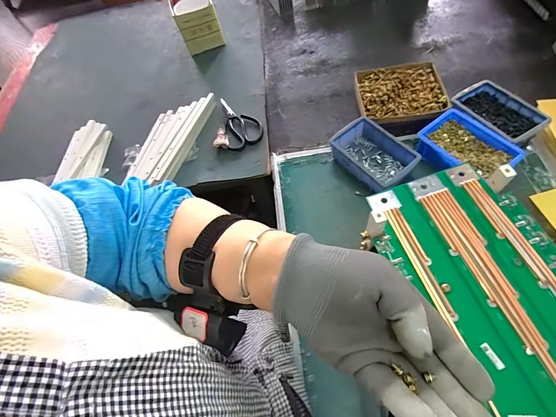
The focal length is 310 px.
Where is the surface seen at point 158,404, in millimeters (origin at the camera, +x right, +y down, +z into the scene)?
(-68, 110, 182)

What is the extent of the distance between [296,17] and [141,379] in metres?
0.97

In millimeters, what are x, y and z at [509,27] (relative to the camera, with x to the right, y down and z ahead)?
(577, -452, 719)

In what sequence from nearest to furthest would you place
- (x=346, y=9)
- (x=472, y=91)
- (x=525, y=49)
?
(x=472, y=91) < (x=525, y=49) < (x=346, y=9)

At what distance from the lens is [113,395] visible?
0.556 ft

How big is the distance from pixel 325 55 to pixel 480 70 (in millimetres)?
363

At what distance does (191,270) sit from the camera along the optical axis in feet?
0.87

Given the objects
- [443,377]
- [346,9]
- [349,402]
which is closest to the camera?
[443,377]

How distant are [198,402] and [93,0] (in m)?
2.66

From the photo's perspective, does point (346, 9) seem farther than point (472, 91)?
Yes

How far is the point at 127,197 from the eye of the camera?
294 millimetres

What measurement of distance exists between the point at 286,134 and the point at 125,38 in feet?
2.13

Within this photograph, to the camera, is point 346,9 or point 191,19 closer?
point 191,19

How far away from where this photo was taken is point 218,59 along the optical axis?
0.82 meters

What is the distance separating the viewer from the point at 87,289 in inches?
9.02

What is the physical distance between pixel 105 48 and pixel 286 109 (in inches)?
25.43

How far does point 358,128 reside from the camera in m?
0.59

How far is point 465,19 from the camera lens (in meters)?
0.77

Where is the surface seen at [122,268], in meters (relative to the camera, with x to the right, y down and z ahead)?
(-0.140, 0.053, 0.283)

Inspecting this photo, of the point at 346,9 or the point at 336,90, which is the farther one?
the point at 346,9

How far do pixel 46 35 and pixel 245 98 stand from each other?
770 millimetres

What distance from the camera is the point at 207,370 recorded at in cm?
22.0

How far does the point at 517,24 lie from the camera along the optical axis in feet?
2.37
